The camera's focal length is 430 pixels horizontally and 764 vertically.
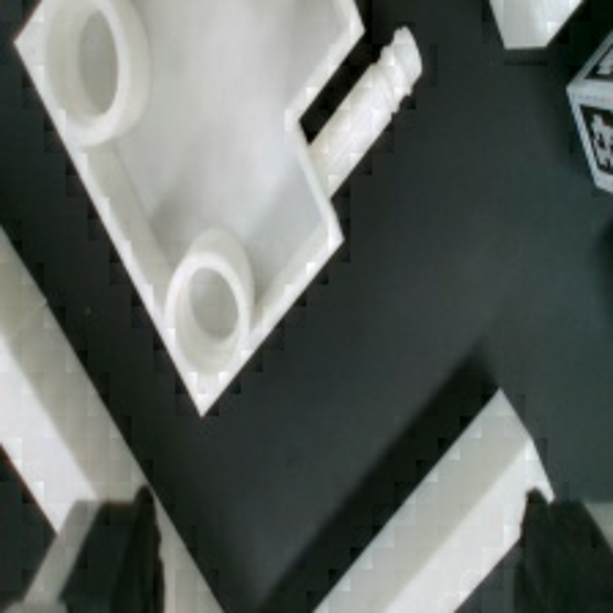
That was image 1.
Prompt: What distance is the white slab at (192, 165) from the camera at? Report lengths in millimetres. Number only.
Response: 185

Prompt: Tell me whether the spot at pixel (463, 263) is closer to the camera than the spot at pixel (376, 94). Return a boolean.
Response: false

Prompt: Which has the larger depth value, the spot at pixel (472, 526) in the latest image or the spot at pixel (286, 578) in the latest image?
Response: spot at pixel (286, 578) in the latest image

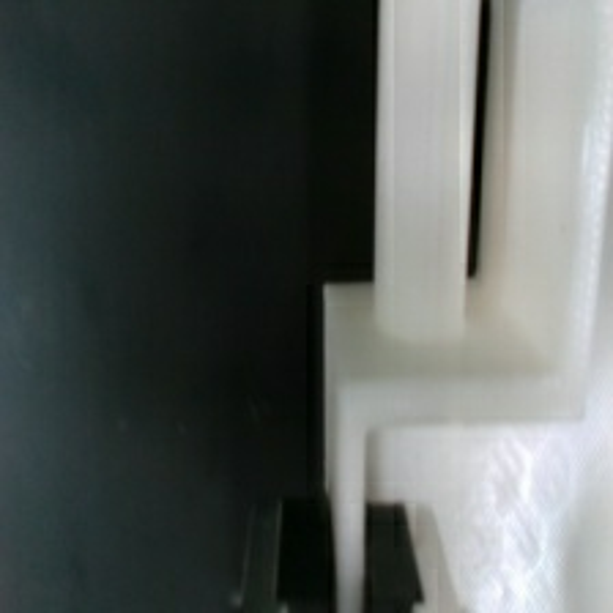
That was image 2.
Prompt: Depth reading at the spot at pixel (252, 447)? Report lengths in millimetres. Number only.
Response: 112

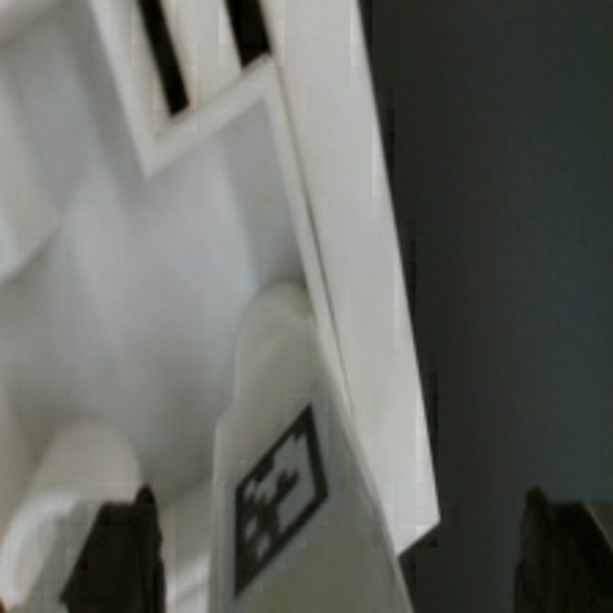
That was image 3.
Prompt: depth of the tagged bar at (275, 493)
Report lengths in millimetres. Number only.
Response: 85

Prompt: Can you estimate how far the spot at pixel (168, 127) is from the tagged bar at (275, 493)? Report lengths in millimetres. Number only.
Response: 61

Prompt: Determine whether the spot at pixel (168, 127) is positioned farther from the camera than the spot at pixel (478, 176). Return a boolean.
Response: false

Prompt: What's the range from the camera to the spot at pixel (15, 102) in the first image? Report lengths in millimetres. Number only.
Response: 180

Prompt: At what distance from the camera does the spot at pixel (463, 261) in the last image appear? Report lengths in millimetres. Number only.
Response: 152

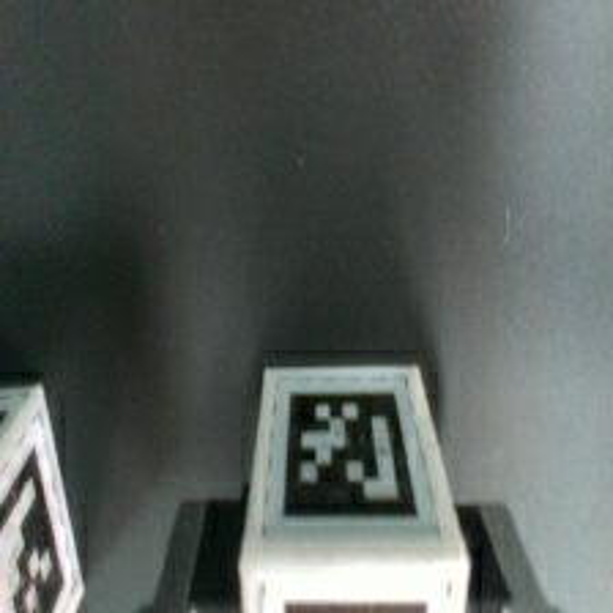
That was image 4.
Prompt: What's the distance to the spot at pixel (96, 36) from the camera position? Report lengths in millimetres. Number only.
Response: 73

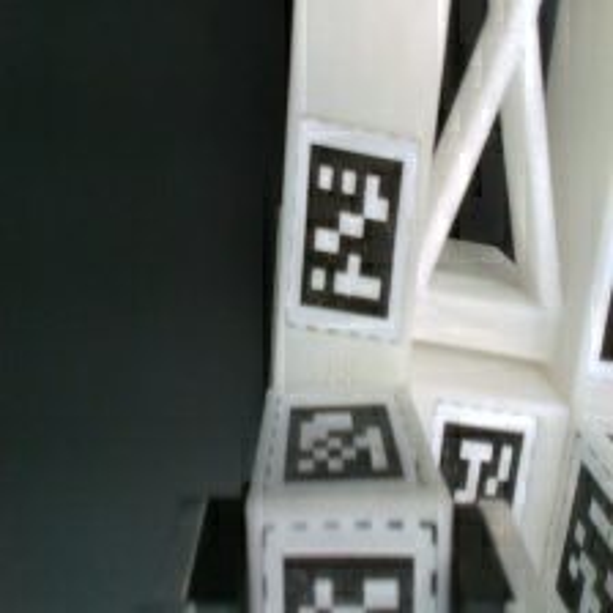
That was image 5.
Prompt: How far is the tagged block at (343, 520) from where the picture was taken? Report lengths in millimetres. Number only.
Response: 66

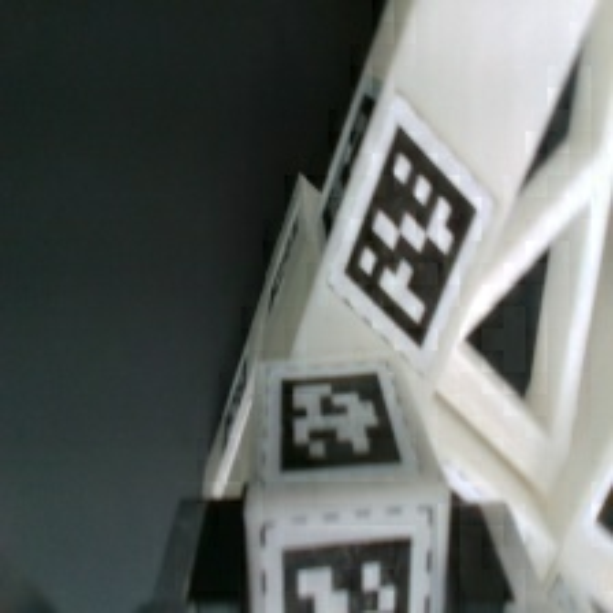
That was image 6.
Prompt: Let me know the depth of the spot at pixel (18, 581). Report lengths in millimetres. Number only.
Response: 213

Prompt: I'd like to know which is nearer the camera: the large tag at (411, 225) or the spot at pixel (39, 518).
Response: large tag at (411, 225)

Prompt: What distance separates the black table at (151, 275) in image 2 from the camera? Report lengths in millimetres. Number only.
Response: 103

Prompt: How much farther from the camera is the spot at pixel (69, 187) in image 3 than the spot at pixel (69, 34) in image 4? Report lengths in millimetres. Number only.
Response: 54

